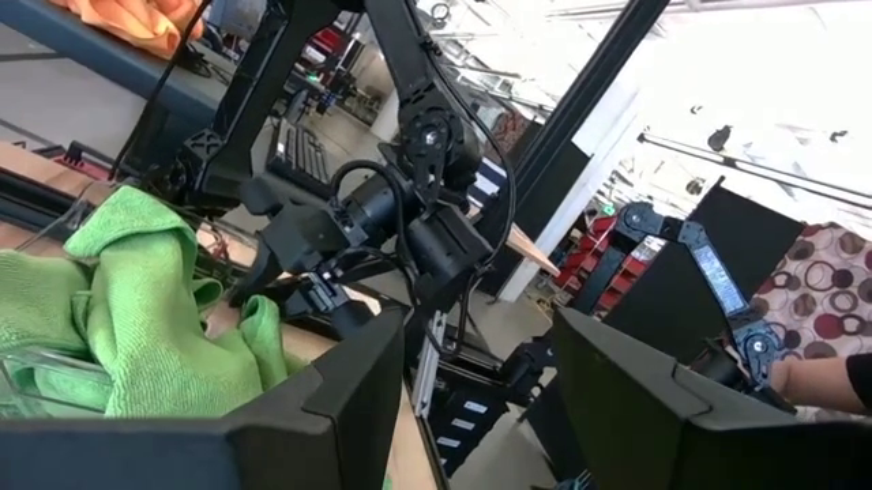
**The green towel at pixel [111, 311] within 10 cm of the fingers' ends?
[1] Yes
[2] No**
2

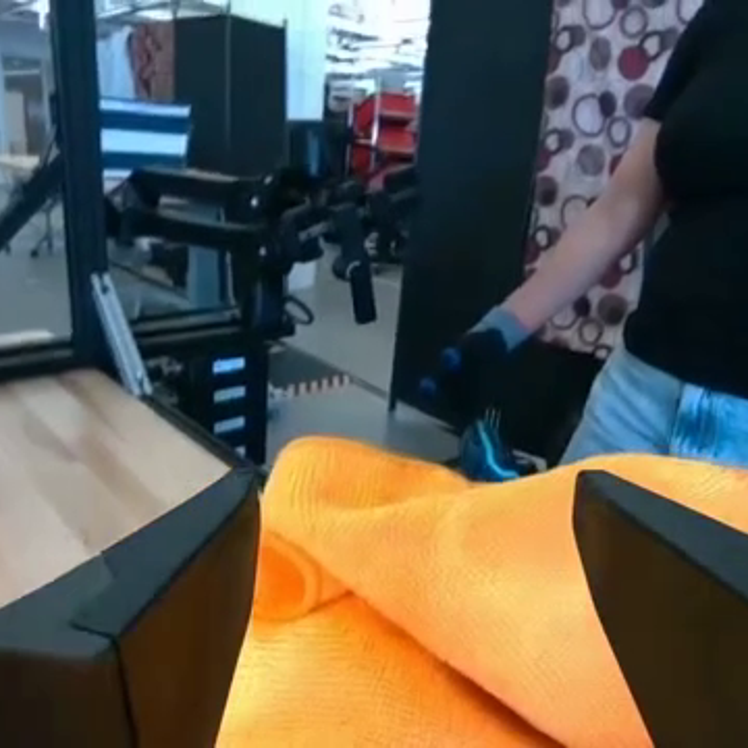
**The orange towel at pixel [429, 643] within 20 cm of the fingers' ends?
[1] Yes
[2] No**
1

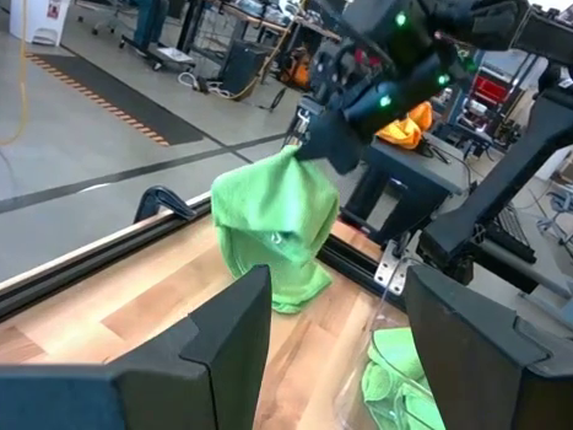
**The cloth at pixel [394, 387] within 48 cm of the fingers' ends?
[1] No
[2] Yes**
2

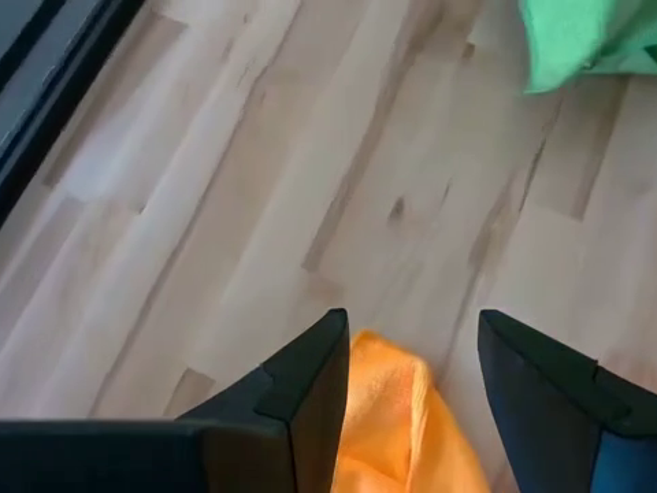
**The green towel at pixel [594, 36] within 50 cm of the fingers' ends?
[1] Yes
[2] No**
1

